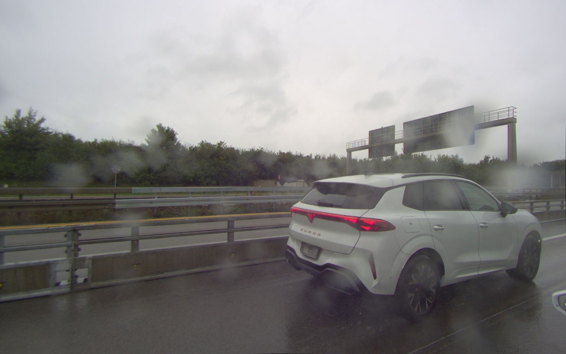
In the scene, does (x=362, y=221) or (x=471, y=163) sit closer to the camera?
(x=362, y=221)

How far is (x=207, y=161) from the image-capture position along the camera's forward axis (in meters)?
38.5

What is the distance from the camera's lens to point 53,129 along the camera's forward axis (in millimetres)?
31994

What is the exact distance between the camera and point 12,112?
29.7 meters

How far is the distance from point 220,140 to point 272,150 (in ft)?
43.9

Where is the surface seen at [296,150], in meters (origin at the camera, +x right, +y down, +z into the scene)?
(2.04, -4.99, 53.58)

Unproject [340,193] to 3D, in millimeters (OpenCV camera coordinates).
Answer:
(550, 141, 2896)

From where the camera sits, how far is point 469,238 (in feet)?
12.0

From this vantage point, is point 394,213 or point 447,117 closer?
point 394,213

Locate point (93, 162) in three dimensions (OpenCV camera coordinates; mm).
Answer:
(-20794, -1738, 31465)

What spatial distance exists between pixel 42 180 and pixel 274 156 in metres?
29.0

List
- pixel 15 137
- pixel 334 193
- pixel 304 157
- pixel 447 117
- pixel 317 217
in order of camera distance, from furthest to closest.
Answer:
pixel 304 157, pixel 447 117, pixel 15 137, pixel 334 193, pixel 317 217

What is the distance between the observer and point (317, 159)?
48347mm

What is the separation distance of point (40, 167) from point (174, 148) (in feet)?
43.7

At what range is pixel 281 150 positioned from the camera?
52918 millimetres

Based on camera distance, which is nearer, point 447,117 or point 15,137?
point 15,137

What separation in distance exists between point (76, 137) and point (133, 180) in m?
10.3

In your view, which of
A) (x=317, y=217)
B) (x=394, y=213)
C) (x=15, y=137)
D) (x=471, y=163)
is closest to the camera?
(x=317, y=217)

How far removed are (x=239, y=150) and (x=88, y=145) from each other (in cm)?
1929

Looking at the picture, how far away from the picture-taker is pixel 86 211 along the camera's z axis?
1061 cm

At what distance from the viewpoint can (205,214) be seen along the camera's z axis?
1223 centimetres

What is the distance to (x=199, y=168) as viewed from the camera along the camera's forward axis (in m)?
37.3

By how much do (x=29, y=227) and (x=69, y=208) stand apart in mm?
1432
